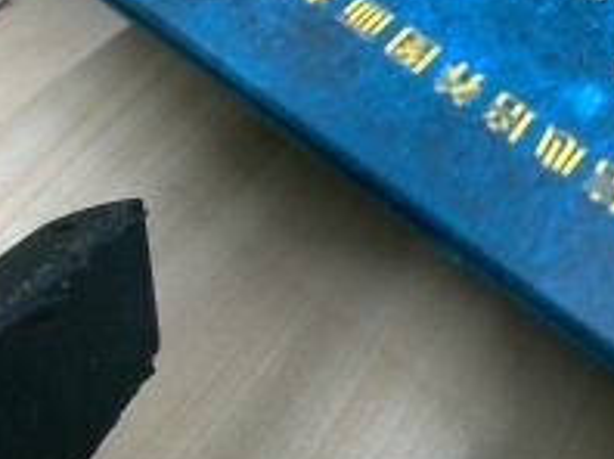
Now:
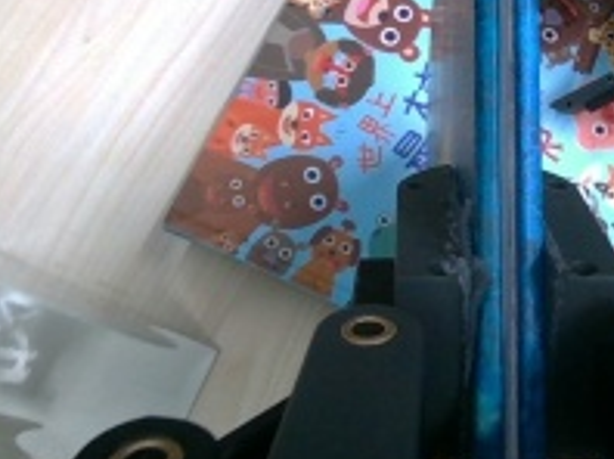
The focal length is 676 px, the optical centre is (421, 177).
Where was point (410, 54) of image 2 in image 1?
out of view
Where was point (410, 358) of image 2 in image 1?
on the gripper
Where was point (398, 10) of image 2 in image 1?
out of view
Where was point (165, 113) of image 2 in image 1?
out of view
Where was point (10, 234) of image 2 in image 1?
out of view
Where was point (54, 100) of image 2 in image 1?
out of view
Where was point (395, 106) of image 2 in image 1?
out of view
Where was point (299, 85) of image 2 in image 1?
out of view
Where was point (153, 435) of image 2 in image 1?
on the gripper
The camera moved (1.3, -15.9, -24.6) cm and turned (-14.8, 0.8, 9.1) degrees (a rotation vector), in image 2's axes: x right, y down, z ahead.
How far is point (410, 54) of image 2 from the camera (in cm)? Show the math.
Match in image 1: out of view, so can't triangulate
Depth by eye ~ 40.9 cm
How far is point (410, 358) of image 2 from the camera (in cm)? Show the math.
Match in image 1: it moves with the camera, so can't triangulate
Depth by eye ~ 6.7 cm
